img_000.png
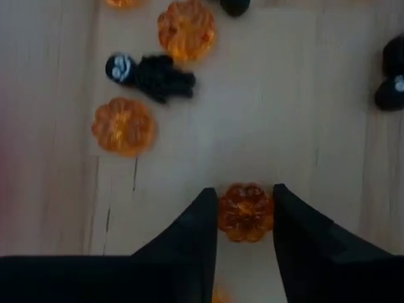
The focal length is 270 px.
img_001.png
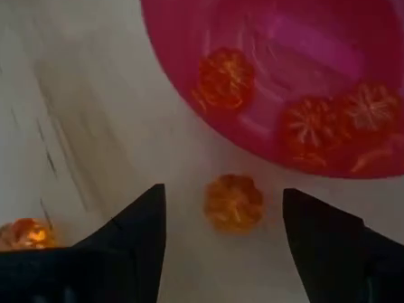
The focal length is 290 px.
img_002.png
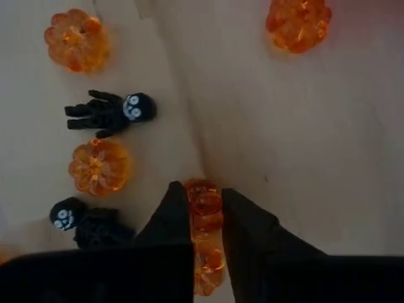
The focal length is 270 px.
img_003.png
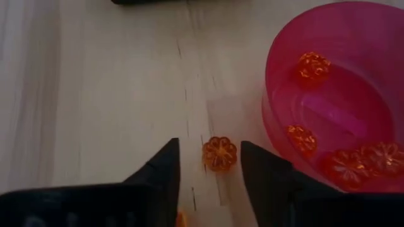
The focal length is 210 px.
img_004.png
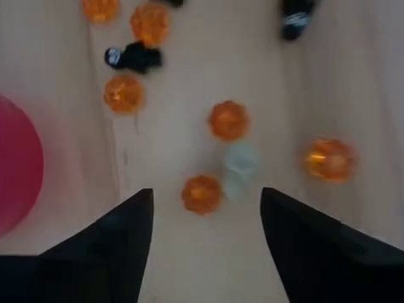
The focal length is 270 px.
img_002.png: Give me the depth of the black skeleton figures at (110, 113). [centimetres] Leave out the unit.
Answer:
10.5
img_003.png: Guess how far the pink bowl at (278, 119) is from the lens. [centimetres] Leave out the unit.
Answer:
13.7
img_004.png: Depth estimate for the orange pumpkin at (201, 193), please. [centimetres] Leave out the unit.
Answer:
16.6
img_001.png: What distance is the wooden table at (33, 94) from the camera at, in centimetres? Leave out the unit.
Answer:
13.5
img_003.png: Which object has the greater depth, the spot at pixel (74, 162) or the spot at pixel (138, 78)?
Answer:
spot at pixel (138, 78)
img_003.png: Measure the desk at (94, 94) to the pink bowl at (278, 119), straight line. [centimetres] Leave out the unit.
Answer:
13.6
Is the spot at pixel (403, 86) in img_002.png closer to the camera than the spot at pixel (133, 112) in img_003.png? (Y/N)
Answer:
Y
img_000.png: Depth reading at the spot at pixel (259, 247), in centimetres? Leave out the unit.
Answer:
11.0
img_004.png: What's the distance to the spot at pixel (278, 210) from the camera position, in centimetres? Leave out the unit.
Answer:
9.2
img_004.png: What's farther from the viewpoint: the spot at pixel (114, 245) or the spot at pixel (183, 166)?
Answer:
spot at pixel (183, 166)
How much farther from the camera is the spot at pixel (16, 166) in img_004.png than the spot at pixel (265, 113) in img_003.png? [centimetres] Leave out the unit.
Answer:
2.9
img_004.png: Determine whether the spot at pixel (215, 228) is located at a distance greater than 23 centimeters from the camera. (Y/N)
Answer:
N
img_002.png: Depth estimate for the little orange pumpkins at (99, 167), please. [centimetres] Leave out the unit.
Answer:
10.9
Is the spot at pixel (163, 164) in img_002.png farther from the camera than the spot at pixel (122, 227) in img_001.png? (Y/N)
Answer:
Y
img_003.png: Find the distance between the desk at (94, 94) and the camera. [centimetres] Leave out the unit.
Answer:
15.5
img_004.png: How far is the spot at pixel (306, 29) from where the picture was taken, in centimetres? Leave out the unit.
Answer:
16.6
